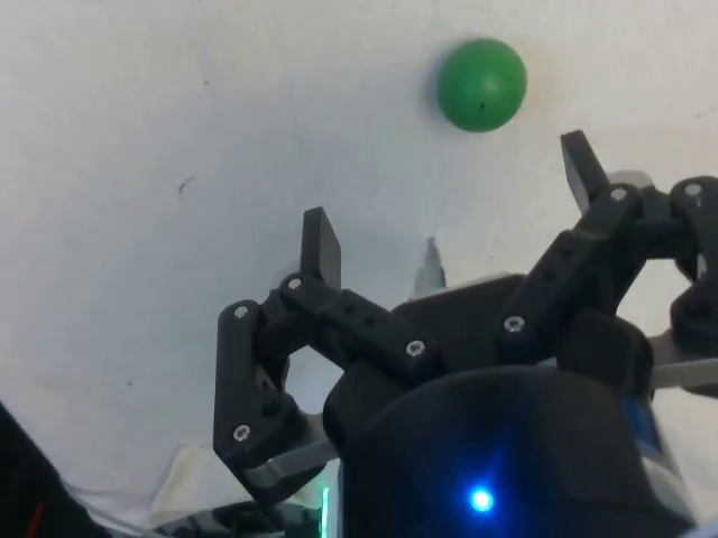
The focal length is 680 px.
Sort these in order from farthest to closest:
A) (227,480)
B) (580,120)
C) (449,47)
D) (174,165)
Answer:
(227,480) → (174,165) → (580,120) → (449,47)

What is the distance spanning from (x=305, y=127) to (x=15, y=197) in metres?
0.192

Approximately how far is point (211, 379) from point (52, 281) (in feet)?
0.460

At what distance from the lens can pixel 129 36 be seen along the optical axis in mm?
353

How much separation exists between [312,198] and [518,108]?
5.48 inches

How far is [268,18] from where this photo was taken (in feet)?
1.125

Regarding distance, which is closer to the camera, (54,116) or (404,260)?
(54,116)

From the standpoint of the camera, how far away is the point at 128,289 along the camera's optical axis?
47.9cm

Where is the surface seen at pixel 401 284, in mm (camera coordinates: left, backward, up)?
(-27, -462, -2)

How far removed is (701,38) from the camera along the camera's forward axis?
0.339m

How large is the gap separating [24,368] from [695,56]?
0.510 meters

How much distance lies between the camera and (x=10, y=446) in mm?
912

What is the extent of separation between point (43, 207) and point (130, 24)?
14.5 centimetres

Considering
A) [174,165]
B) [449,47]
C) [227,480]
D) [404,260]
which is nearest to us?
[449,47]

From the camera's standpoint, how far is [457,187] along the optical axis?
16.00 inches

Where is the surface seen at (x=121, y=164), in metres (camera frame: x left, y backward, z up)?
(0.142, -0.407, 0.070)

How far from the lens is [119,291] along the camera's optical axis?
481mm

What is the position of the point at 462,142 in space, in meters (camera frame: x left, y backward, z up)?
(-0.057, -0.386, 0.078)

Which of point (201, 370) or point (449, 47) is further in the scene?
point (201, 370)

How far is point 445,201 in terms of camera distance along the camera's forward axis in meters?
0.413

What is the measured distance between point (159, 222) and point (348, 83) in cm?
15.6

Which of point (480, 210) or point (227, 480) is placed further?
point (227, 480)

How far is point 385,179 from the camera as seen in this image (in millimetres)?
405
